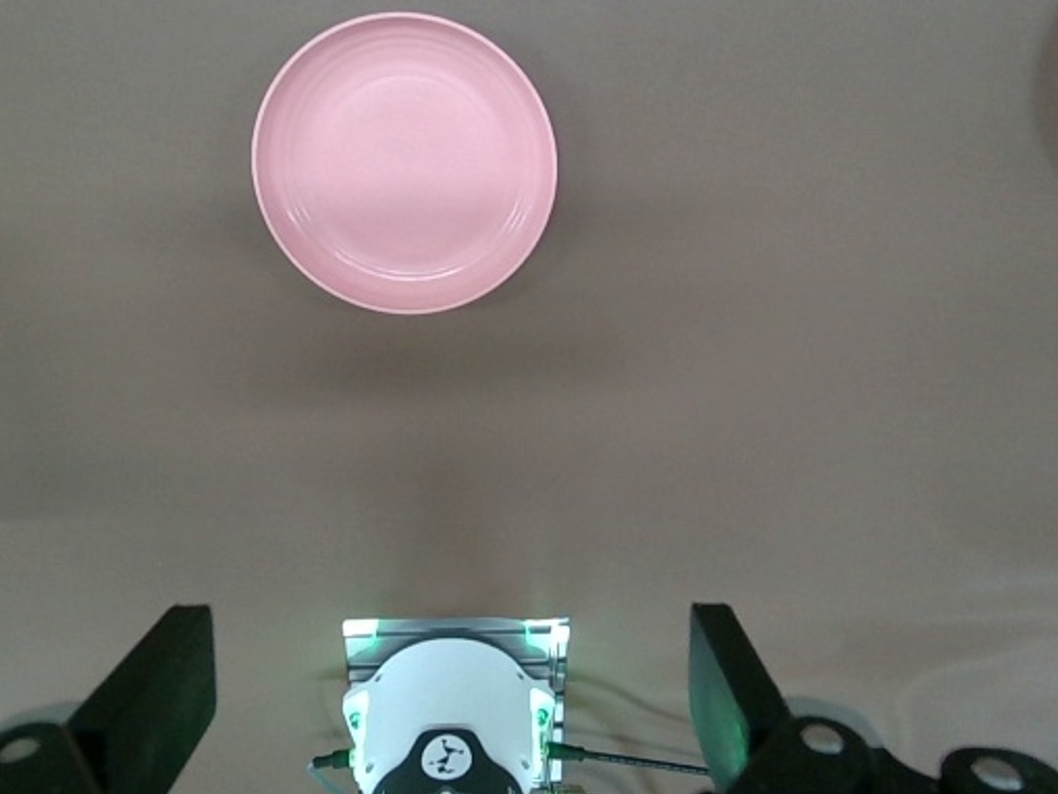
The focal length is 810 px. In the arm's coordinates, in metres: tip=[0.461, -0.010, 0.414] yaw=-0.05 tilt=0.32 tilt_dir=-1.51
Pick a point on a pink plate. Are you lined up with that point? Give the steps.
Pink plate: pixel (406, 161)
Where the gripper would land: (465, 166)
Gap right in the image ≈ -0.040 m
Gap up in the image ≈ 0.005 m
Image right, in the arm's axes = (cos(yaw), sin(yaw)) = (cos(-0.05), sin(-0.05)) = (0.999, -0.050)
Image up, in the arm's axes = (-sin(yaw), cos(yaw)) = (0.050, 0.999)
Move = gap right × image right + gap up × image up = -0.040 × (0.999, -0.050) + 0.005 × (0.050, 0.999) = (-0.040, 0.007) m
Target = tip + move = (0.461, -0.010) + (-0.040, 0.007) = (0.421, -0.003) m
Length of the move = √((-0.040)² + 0.007²) = 0.041 m
Lined up (within 0.02 m)? 0.041 ≥ 0.02, so no
